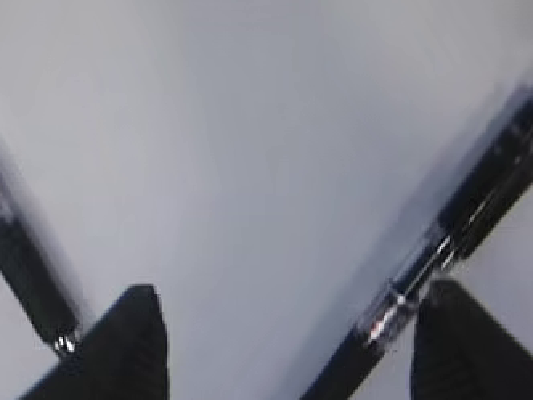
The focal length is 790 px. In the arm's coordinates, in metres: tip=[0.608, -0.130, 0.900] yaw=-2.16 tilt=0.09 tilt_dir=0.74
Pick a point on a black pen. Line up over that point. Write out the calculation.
Black pen: pixel (530, 145)
Where the gripper would land: (311, 85)
Offset right in the image ≈ 0.058 m
Offset up in the image ≈ -0.012 m
Image right, in the arm's axes = (cos(yaw), sin(yaw)) = (cos(-2.16), sin(-2.16)) = (-0.556, -0.831)
Image up, in the arm's axes = (-sin(yaw), cos(yaw)) = (0.831, -0.556)
Move = offset right × image right + offset up × image up = 0.058 × (-0.556, -0.831) + (-0.012) × (0.831, -0.556) = (-0.042, -0.042) m
Goal = tip + move = (0.608, -0.130) + (-0.042, -0.042) = (0.566, -0.172) m
Distance to move = √((-0.042)² + (-0.042)²) = 0.059 m
Lined up already (within 0.02 m)? 0.059 ≥ 0.02, so no
